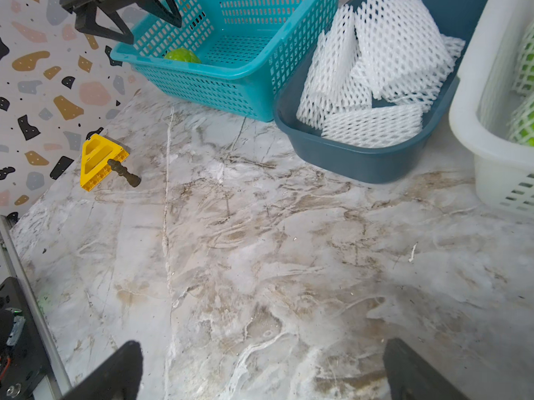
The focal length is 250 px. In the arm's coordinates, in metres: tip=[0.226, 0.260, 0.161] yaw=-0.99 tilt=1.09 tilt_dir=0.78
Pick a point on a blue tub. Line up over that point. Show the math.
Blue tub: pixel (358, 160)
Spot straight below the gripper: (326, 374)
Error right in the image ~ 0.057 m
Error up in the image ~ 0.153 m
Image right, in the arm's axes = (cos(yaw), sin(yaw)) = (cos(-0.99), sin(-0.99)) = (0.549, -0.836)
Image up, in the arm's axes = (-sin(yaw), cos(yaw)) = (0.836, 0.549)
Move = error right * image right + error up * image up = 0.057 * (0.549, -0.836) + 0.153 * (0.836, 0.549) = (0.159, 0.036) m
Target = tip + move = (0.226, 0.260) + (0.159, 0.036) = (0.385, 0.296) m
Distance to move = sqrt(0.159**2 + 0.036**2) = 0.163 m
Lined up to begin with (within 0.02 m)? 0.163 >= 0.02, so no
